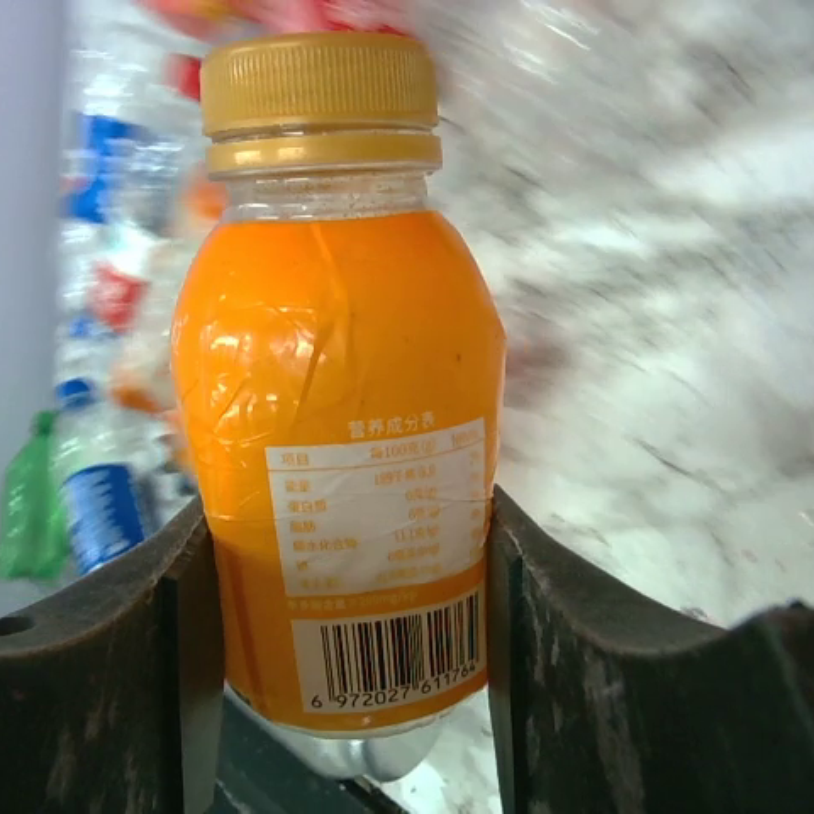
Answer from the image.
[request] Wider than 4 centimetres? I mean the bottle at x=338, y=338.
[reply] yes
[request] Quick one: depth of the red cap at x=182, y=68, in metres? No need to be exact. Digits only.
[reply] 0.40
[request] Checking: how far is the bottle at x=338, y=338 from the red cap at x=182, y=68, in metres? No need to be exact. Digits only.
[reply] 0.38
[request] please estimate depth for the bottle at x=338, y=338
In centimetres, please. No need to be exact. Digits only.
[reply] 10
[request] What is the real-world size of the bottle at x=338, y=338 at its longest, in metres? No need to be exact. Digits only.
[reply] 0.11
